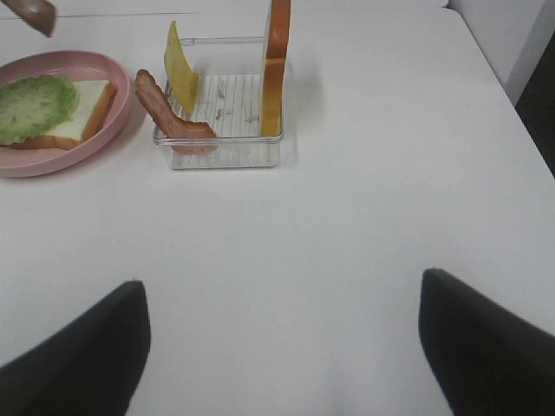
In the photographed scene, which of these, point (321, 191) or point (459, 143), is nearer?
point (321, 191)

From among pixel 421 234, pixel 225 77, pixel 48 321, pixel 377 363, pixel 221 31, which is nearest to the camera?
pixel 377 363

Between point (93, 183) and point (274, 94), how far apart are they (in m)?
0.215

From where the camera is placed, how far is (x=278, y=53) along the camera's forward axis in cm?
42.2

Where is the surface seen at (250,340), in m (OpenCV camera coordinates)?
(-0.022, 0.120, 0.351)

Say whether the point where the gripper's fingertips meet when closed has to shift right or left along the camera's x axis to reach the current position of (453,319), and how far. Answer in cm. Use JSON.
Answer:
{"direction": "right", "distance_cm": 4.0}

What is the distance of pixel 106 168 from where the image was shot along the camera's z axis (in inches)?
18.86

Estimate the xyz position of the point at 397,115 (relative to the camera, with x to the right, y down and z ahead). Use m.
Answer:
(0.145, -0.092, 0.524)

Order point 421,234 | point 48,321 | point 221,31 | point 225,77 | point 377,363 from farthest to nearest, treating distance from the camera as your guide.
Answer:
point 221,31
point 225,77
point 421,234
point 48,321
point 377,363

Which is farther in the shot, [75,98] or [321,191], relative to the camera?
[75,98]

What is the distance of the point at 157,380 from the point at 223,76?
1.270 feet

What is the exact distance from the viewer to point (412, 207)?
0.435 metres

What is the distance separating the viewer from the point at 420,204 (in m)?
0.437

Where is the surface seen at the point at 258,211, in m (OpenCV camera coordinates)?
(-0.019, 0.020, 0.435)

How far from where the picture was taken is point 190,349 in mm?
348

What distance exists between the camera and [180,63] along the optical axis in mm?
527

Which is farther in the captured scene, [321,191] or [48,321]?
[321,191]

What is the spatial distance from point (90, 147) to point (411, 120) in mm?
366

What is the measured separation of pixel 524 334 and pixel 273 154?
1.257 ft

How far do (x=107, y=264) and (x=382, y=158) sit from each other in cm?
30.2

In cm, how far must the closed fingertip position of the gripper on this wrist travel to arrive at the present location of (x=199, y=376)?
24.8

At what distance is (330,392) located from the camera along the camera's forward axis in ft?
1.065

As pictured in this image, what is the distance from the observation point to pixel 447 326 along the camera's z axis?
10.4 centimetres

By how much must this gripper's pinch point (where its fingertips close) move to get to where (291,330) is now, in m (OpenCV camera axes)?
(0.011, 0.082, 0.235)

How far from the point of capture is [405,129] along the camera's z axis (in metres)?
0.508

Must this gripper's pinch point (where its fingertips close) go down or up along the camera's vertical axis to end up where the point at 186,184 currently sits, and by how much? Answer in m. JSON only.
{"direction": "up", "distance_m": 0.040}
